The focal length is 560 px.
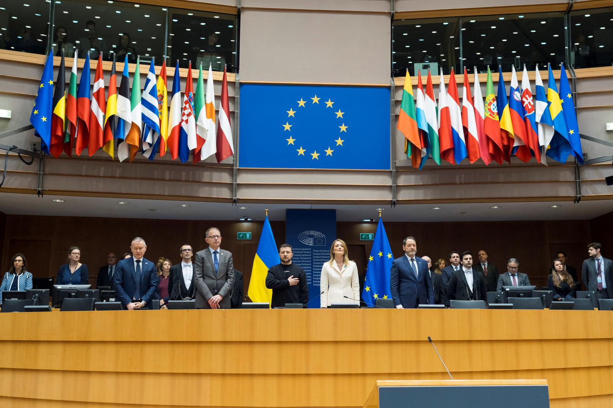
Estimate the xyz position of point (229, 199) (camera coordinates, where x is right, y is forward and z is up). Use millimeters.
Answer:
(-1412, 10211, 79)

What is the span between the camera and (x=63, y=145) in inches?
367

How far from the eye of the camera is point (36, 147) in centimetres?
941

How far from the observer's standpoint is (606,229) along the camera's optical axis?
38.9ft

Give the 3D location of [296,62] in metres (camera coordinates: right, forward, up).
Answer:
(-0.19, 10.69, 2.70)

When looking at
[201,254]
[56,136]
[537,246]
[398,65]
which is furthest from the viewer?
[537,246]

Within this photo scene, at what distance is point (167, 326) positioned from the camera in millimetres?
4352

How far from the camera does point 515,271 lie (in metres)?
9.22

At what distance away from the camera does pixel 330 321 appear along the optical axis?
172 inches

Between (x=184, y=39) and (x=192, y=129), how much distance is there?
1929 mm

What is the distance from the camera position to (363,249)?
1295 cm

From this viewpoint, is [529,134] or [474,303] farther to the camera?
[529,134]

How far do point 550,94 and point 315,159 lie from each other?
435 cm

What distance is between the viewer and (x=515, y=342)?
176 inches

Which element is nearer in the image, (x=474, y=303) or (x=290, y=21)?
(x=474, y=303)

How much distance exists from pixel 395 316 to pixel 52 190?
7220mm

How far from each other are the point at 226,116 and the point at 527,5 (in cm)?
602

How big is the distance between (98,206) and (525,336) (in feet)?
28.9

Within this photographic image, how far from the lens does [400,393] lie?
8.17 ft

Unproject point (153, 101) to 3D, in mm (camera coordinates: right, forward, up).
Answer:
(-2616, 9586, 1767)

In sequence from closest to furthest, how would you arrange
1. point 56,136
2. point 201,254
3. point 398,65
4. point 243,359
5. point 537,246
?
point 243,359 < point 201,254 < point 56,136 < point 398,65 < point 537,246

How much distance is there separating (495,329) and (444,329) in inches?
16.6

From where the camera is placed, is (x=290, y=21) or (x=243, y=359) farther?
(x=290, y=21)
